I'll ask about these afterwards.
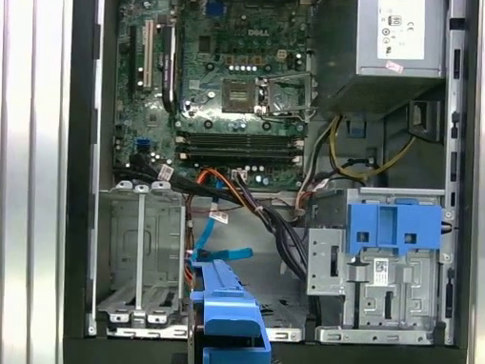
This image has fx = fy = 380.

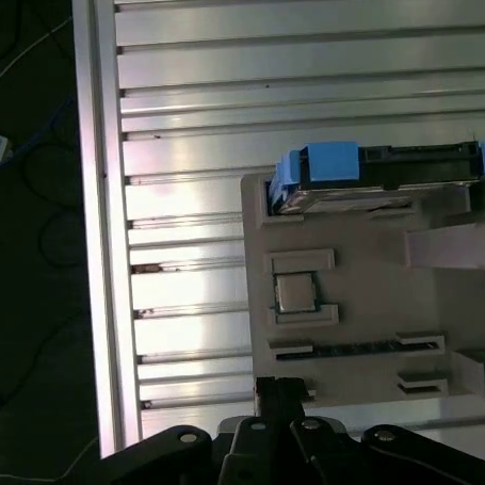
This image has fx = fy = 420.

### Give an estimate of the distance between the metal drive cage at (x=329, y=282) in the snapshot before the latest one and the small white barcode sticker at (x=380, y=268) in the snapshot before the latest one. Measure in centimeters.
~4.8 centimetres

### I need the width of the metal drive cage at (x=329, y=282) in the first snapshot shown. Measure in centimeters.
About 11.9 centimetres, judging by the image.

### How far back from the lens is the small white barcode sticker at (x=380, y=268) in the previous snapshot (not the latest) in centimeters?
Roughly 33.9 centimetres from the viewpoint.

